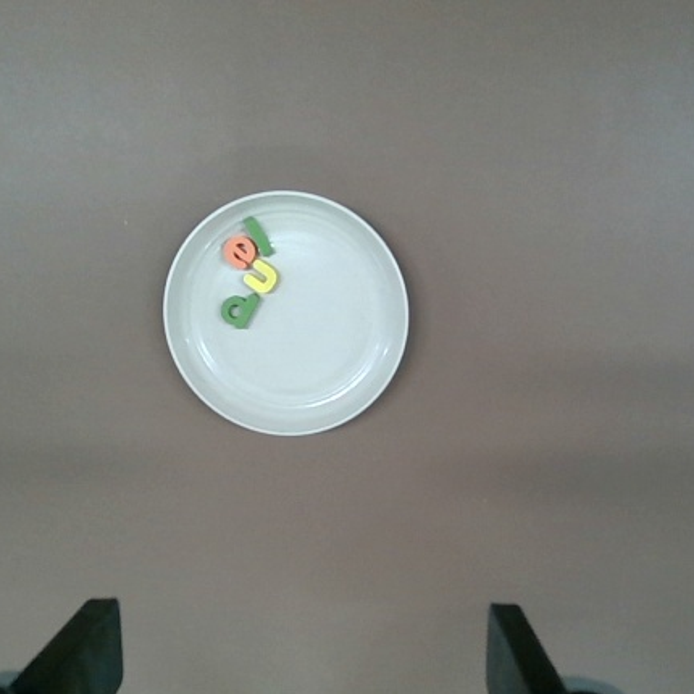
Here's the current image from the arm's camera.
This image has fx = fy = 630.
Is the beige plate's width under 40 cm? yes
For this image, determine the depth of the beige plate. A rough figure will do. 53 cm
